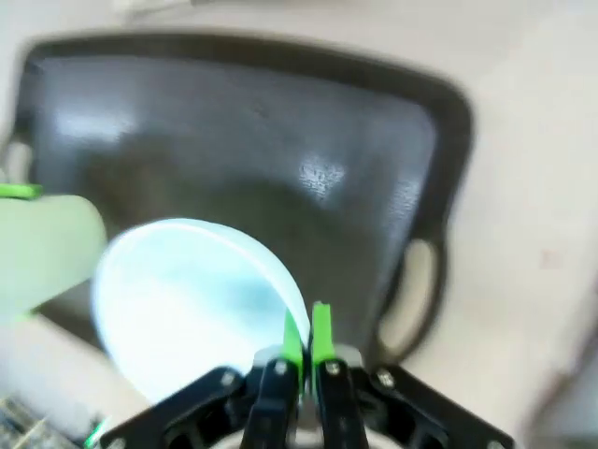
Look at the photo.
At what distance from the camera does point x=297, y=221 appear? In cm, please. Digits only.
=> 23.5
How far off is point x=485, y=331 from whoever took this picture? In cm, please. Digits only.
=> 23.7
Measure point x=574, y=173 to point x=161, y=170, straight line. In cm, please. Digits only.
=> 31.5
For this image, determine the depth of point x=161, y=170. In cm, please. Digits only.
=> 24.3
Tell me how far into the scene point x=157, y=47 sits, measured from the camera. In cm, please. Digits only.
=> 20.8
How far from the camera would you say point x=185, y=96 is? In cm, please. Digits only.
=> 22.3
